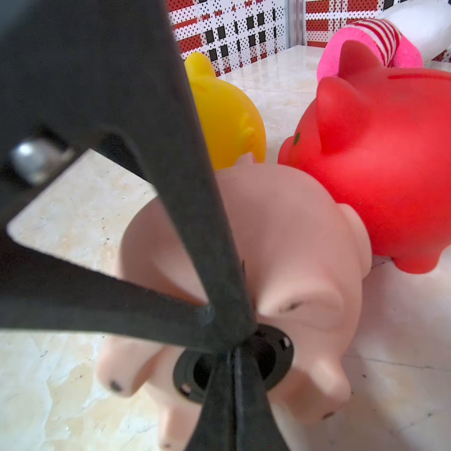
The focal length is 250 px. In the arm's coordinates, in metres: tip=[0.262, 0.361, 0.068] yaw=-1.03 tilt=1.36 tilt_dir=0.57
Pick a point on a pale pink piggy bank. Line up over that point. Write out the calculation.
Pale pink piggy bank: at (301, 235)
Where the gripper would land: (233, 365)
Error right in the picture ≈ 0.028 m
Error up in the picture ≈ 0.020 m
Picture right, in the arm's axes = (cos(yaw), sin(yaw)) = (cos(-1.03), sin(-1.03)) = (0.515, -0.857)
Picture up, in the arm's axes = (-sin(yaw), cos(yaw)) = (0.857, 0.515)
Move = error right × picture right + error up × picture up = 0.028 × (0.515, -0.857) + 0.020 × (0.857, 0.515) = (0.032, -0.014) m
Goal = tip + move = (0.262, 0.361) + (0.032, -0.014) = (0.294, 0.347) m
Length of the move = √(0.032² + (-0.014)²) = 0.035 m
Already lined up (within 0.02 m)? 0.035 ≥ 0.02, so no
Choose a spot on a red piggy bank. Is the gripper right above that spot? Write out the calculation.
Red piggy bank: at (408, 141)
Where the gripper would land: (233, 365)
Error right in the picture ≈ 0.086 m
Error up in the picture ≈ 0.067 m
Picture right, in the arm's axes = (cos(yaw), sin(yaw)) = (cos(-1.03), sin(-1.03)) = (0.515, -0.857)
Picture up, in the arm's axes = (-sin(yaw), cos(yaw)) = (0.857, 0.515)
Move = error right × picture right + error up × picture up = 0.086 × (0.515, -0.857) + 0.067 × (0.857, 0.515) = (0.102, -0.039) m
Goal = tip + move = (0.262, 0.361) + (0.102, -0.039) = (0.364, 0.322) m
Length of the move = √(0.102² + (-0.039)²) = 0.109 m
Lined up (within 0.02 m)? 0.109 ≥ 0.02, so no
